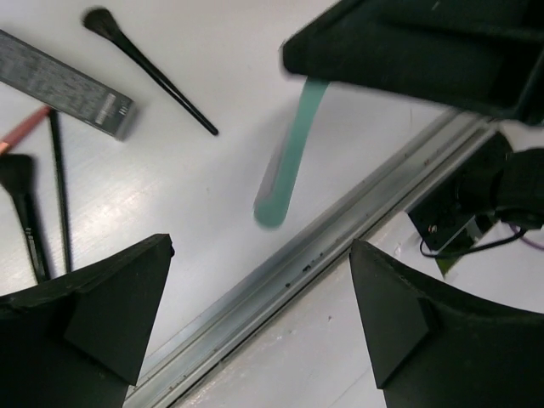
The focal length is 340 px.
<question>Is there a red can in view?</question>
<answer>no</answer>
